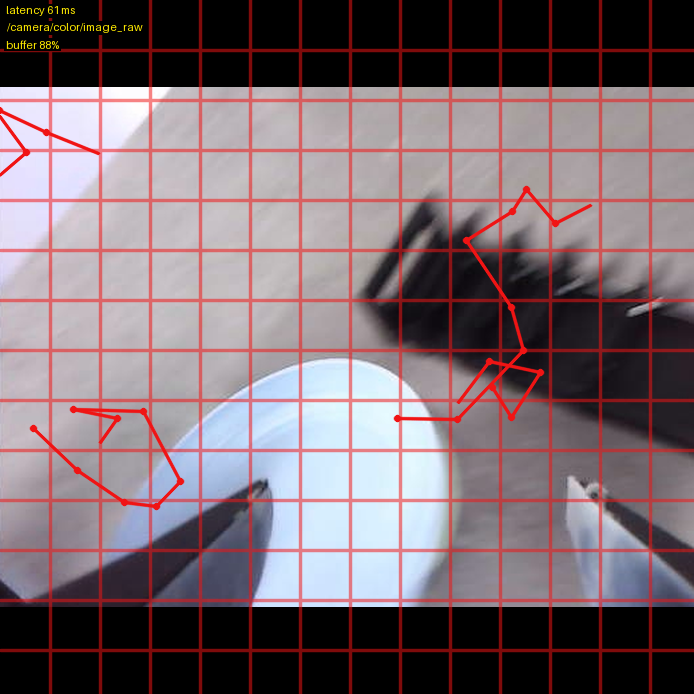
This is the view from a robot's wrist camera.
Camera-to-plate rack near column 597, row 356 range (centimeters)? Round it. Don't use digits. Forty-nine centimetres
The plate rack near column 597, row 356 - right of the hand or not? Yes
